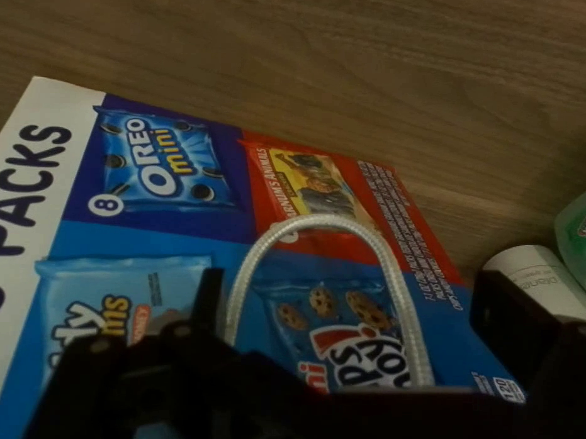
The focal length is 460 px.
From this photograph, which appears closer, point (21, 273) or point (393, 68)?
point (21, 273)

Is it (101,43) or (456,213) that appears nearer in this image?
(101,43)

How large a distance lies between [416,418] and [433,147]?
0.860ft

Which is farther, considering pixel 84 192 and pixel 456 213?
pixel 456 213

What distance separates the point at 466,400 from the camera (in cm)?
9.6

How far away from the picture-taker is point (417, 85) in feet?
0.96

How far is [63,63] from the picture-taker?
259mm

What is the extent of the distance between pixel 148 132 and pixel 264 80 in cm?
7.7

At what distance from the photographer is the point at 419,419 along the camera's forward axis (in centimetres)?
8.9

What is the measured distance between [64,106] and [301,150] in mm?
144

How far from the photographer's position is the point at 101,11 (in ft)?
0.80

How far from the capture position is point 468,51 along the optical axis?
28.3 centimetres

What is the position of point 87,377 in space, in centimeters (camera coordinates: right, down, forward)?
(-4.3, 3.3, 9.3)

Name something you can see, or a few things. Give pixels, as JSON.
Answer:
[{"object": "thin white braided cord", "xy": [325, 221]}]

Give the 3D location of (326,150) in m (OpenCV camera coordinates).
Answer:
(0.022, -0.047, 0.318)

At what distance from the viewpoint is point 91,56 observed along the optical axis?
0.848 ft

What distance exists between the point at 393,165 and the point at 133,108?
7.07 inches

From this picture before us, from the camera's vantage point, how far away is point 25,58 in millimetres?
255
